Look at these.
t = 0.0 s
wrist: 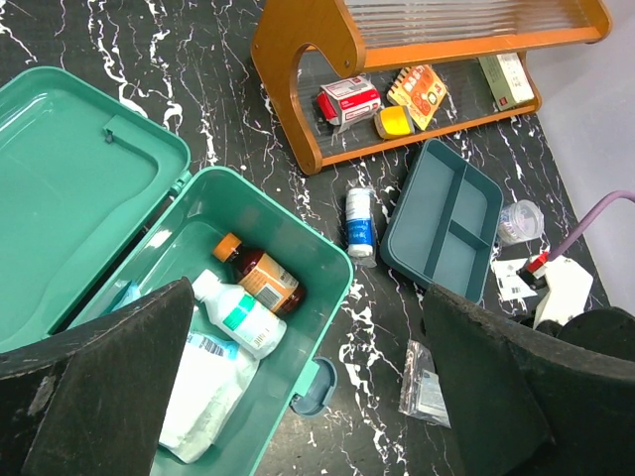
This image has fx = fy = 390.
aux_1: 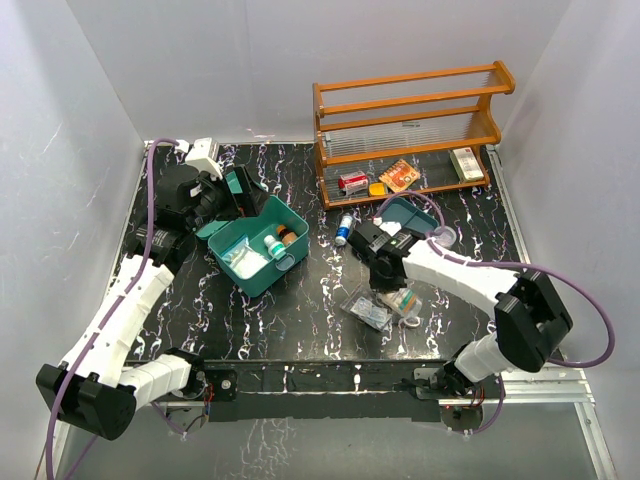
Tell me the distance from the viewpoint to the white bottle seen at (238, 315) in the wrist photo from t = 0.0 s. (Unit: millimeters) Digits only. 365
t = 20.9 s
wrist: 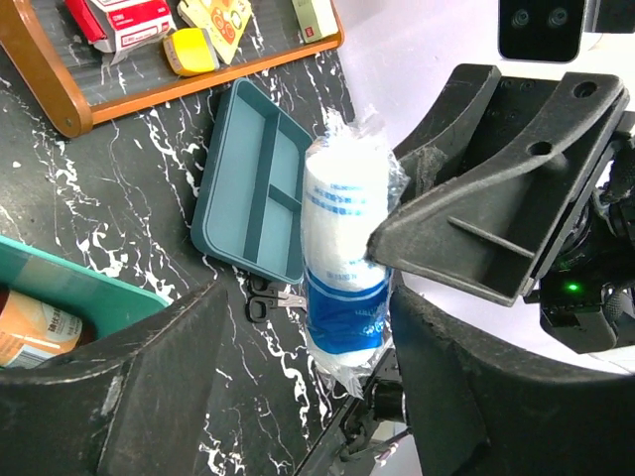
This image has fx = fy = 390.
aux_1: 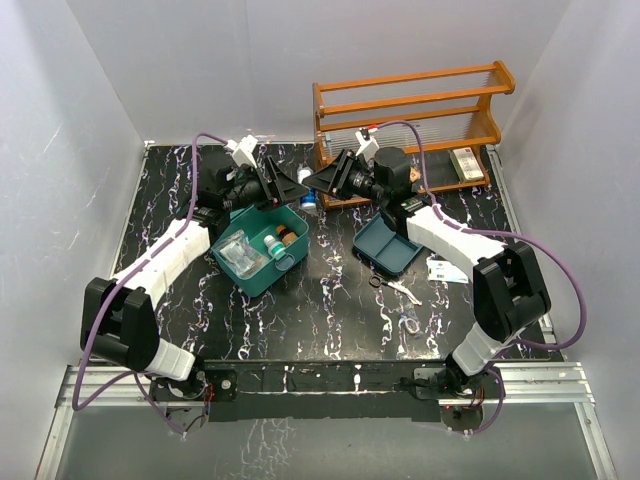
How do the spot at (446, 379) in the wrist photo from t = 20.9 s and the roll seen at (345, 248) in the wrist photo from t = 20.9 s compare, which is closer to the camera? spot at (446, 379) in the wrist photo from t = 20.9 s
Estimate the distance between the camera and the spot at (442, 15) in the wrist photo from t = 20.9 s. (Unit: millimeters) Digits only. 635
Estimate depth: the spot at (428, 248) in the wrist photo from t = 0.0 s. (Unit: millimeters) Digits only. 534
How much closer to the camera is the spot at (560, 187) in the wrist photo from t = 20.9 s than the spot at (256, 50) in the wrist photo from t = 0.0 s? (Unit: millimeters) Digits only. 332
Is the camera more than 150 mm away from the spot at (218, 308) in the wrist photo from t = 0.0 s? Yes
